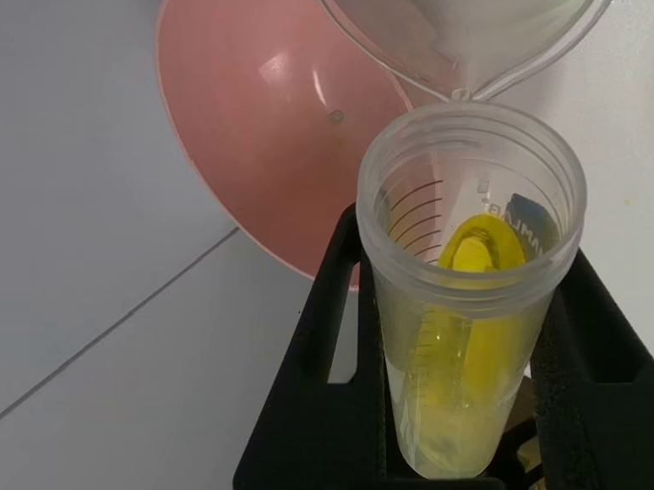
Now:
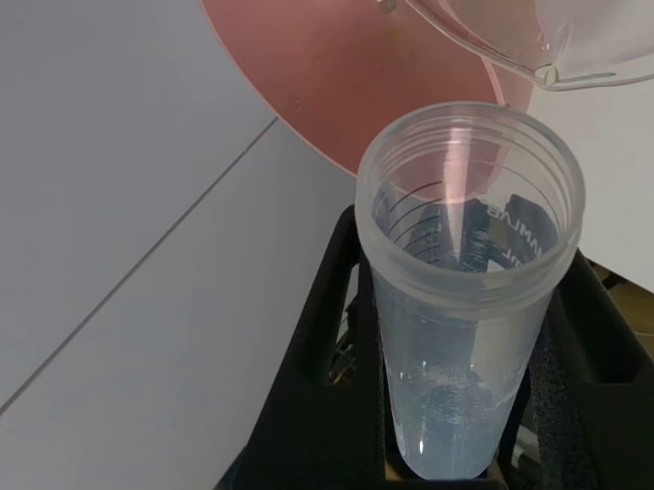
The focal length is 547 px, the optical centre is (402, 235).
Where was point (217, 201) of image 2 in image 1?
[157, 318]
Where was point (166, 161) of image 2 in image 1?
[109, 267]
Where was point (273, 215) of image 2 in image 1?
[214, 342]
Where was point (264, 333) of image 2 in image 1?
[190, 480]
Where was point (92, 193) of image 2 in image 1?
[24, 289]
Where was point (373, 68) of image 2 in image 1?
[322, 173]
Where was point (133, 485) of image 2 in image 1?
out of view
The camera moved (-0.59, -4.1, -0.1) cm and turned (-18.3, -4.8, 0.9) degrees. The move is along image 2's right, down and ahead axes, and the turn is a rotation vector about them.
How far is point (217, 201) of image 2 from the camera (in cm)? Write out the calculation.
Same point in image 1: (157, 318)
Lens distortion: small
Corrected for the turn = (157, 318) rotated by (18.3, 4.8, -0.9) degrees = (210, 145)
Disparity in y = 145 - 201 = -56 px
Pixels from centre = 145 - 235 = -90 px
Depth = (focal length × move down - pixels from centre × move ahead) / disparity = (547 × (-4.1) - (-90) × (-0.1)) / (-56) = (-2242.7 - 9) / (-56) = -2251.7 / (-56) = 40.2 cm
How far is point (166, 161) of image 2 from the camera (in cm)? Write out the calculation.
Same point in image 1: (109, 267)
Lens distortion: small
Corrected for the turn = (109, 267) rotated by (18.3, 4.8, -0.9) degrees = (157, 95)
Disparity in y = 95 - 161 = -66 px
Pixels from centre = 95 - 235 = -140 px
Depth = (focal length × move down - pixels from centre × move ahead) / disparity = (547 × (-4.1) - (-140) × (-0.1)) / (-66) = (-2242.7 - 14) / (-66) = -2256.7 / (-66) = 34.2 cm
